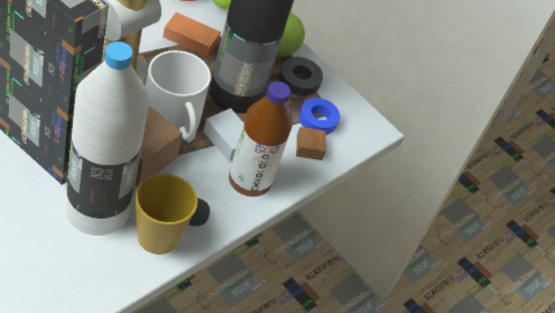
Operator: which is nearer, the cup @ x=164, y=206 or the spot at pixel x=554, y=238
Answer in a sentence.
Robot: The cup @ x=164, y=206 is nearer the lens.
Operator: Are the camera and the block @ x=311, y=144 less than 3 metres apart? Answer yes or no.
Robot: Yes.
Operator: Which has the larger distance to the camera, the spot at pixel x=132, y=89 or the spot at pixel x=250, y=176? Tell me briefly.
Robot: The spot at pixel x=250, y=176.
Operator: Now find how far the cup @ x=164, y=206 is from the block @ x=311, y=144. Tell me briefly.
Robot: Just about 0.27 metres.
